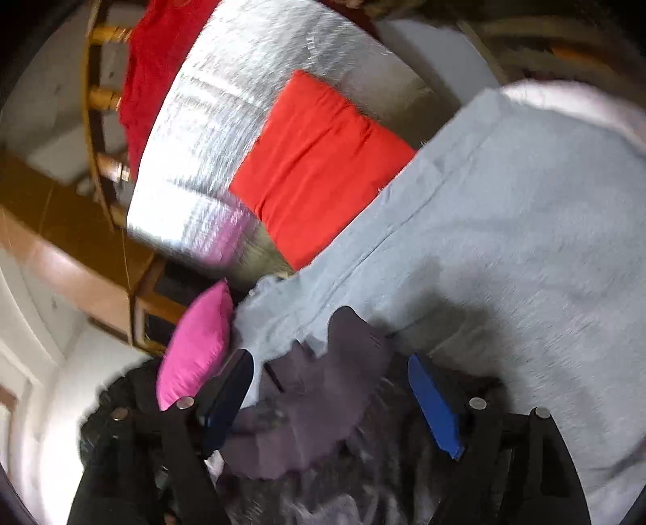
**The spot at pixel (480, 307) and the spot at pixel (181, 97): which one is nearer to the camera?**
It's the spot at pixel (480, 307).

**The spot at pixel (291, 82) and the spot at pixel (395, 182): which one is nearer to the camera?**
It's the spot at pixel (395, 182).

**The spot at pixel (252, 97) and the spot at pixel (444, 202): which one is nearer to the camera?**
It's the spot at pixel (444, 202).

